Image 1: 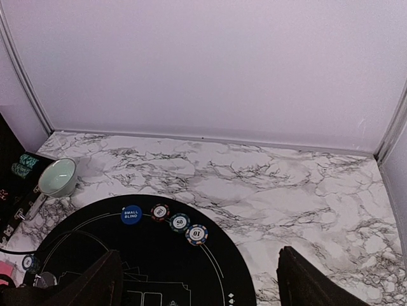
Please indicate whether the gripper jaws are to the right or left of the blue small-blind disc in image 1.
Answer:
right
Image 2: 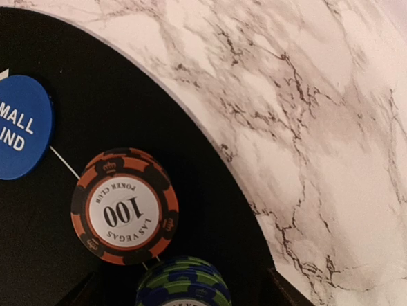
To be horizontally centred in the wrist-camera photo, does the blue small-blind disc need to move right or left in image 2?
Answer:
right
